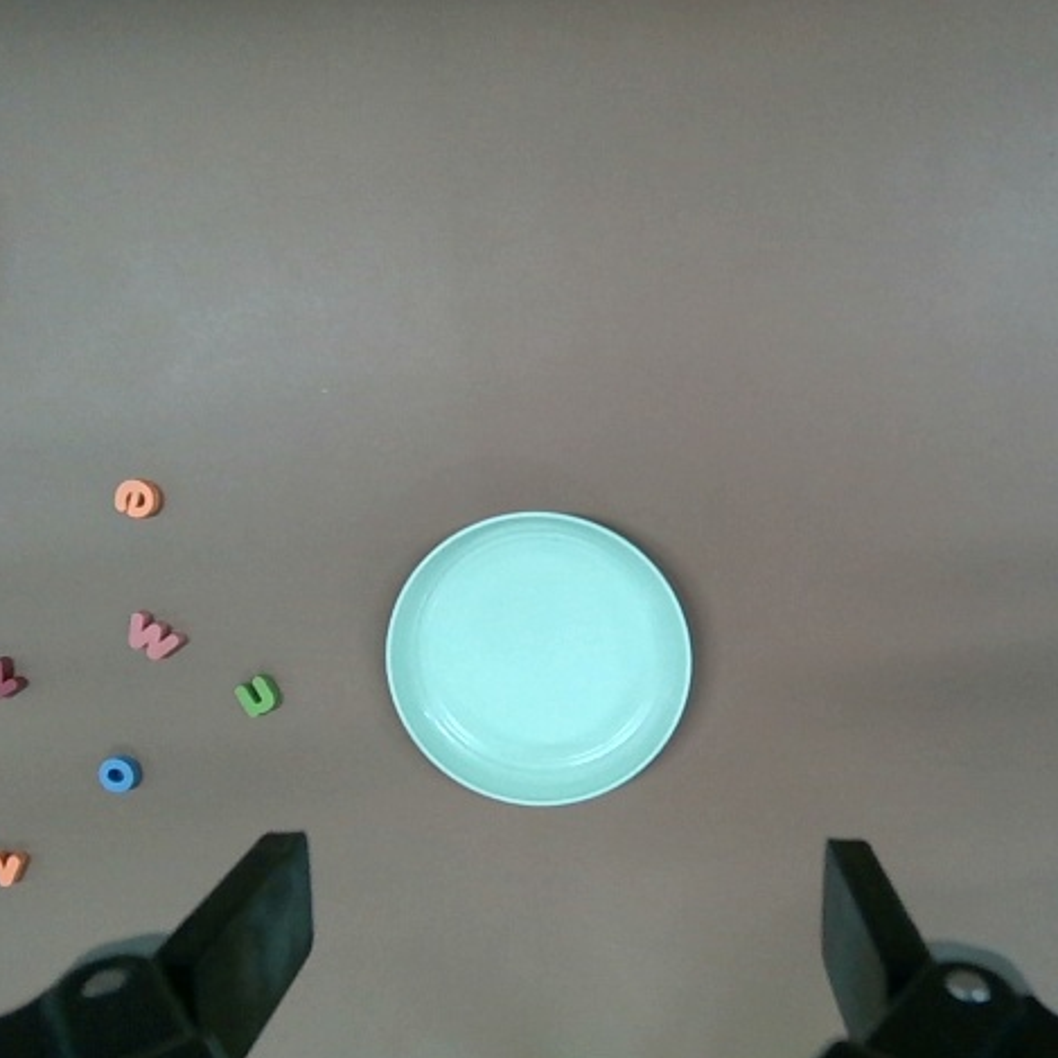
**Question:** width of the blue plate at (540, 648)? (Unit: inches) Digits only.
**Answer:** 7.8

